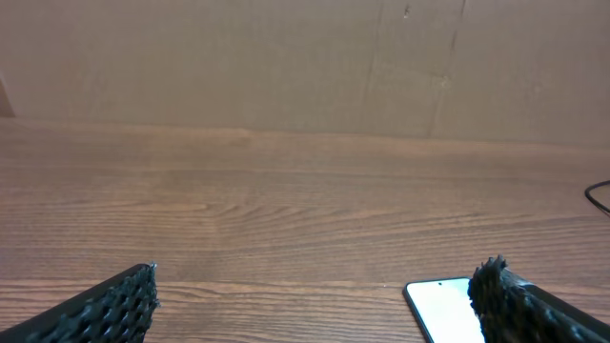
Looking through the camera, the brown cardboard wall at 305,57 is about 0.562 meters away.
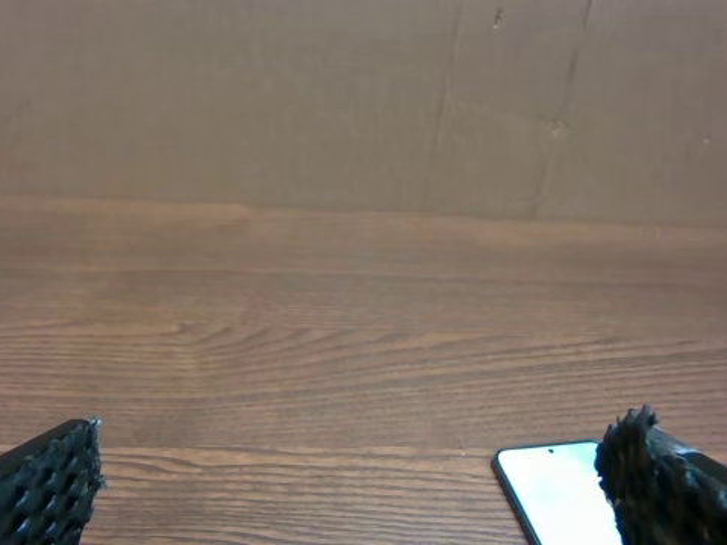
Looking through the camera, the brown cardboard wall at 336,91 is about 0.561 meters away.
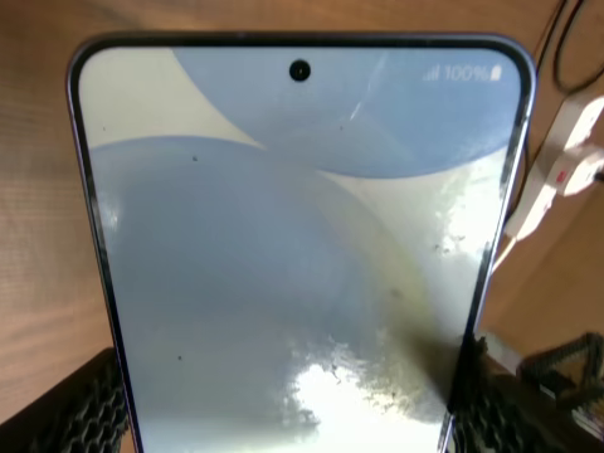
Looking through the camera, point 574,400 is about 0.341 meters away.
